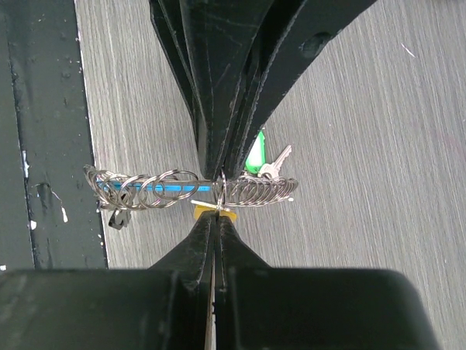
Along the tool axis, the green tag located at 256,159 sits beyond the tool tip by 13.9cm.
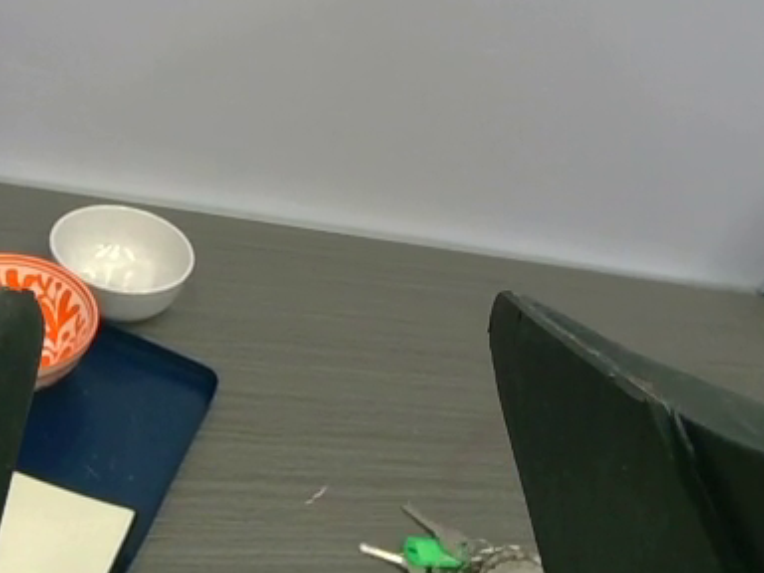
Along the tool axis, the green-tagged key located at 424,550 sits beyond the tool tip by 7.2cm.
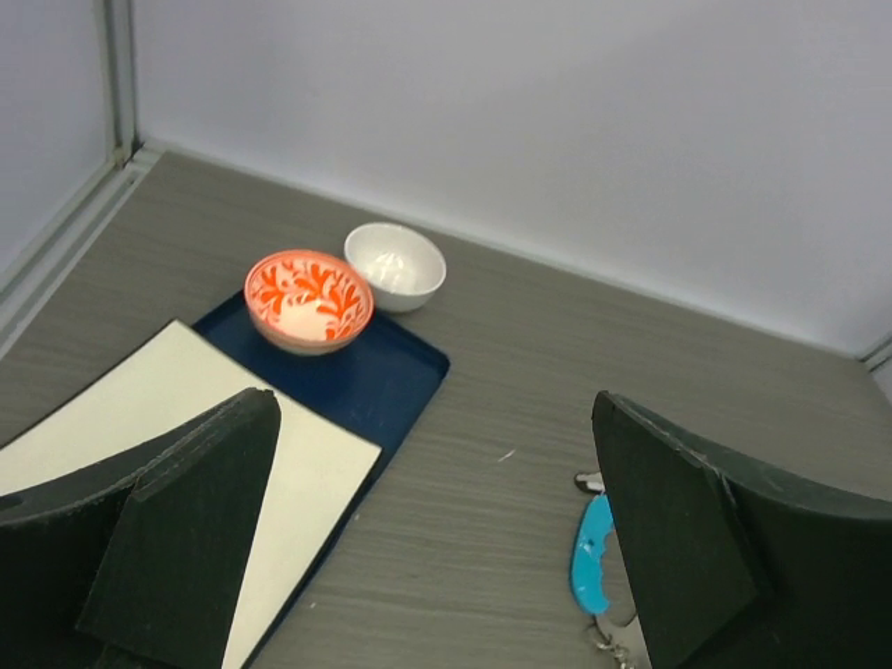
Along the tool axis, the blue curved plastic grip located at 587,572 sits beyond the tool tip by 5.9cm.
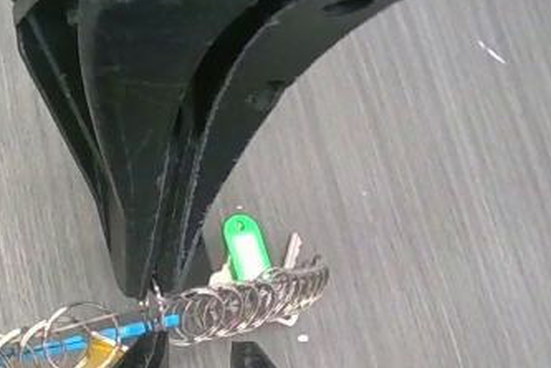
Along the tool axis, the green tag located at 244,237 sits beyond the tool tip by 15.6cm.
